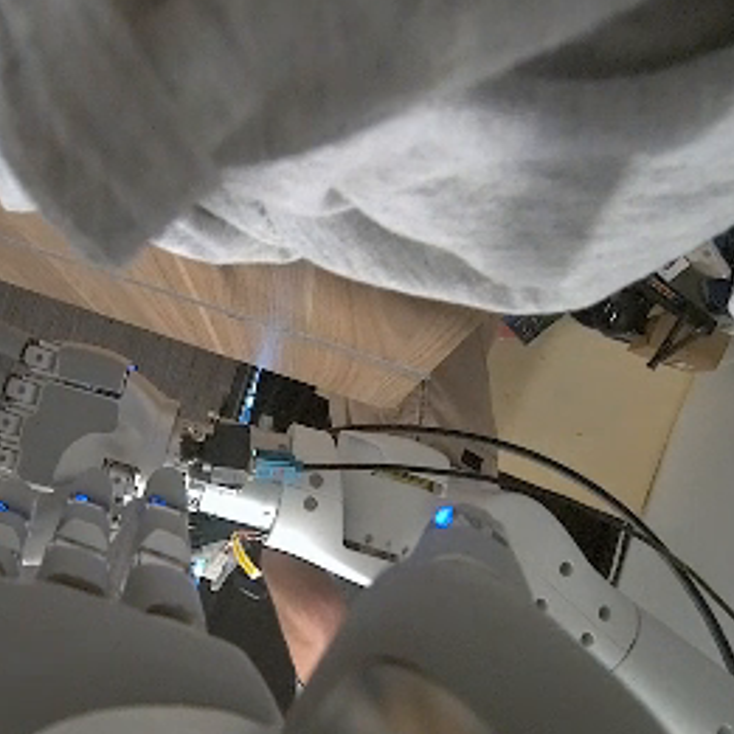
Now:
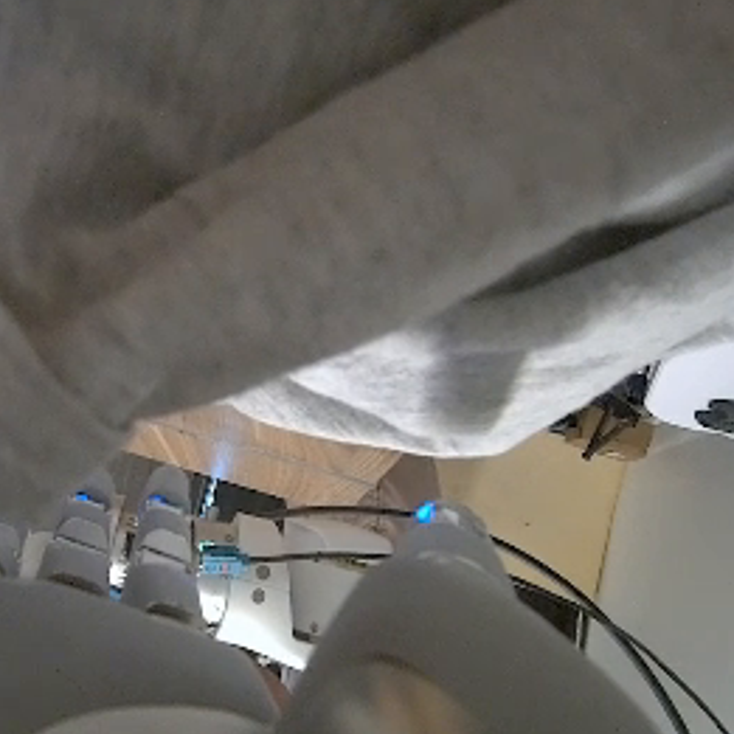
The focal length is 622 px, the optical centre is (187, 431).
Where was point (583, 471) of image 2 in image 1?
[646, 381]
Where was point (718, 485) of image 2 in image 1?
out of view
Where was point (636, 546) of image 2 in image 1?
[693, 462]
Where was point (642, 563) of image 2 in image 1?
[697, 479]
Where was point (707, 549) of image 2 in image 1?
out of view
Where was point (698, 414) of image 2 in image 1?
out of view
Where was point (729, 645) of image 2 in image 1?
out of view
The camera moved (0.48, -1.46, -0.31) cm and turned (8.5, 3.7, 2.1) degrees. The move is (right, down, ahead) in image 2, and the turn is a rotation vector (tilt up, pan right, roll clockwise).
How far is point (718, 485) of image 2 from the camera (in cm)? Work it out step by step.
Same point in image 1: out of view, so can't triangulate
Depth by eye ≈ 137.3 cm
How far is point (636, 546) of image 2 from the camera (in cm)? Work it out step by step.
Same point in image 1: (693, 462)
Lens distortion: small, but non-square pixels can throw off triangulation
Depth by eye ≈ 158.1 cm
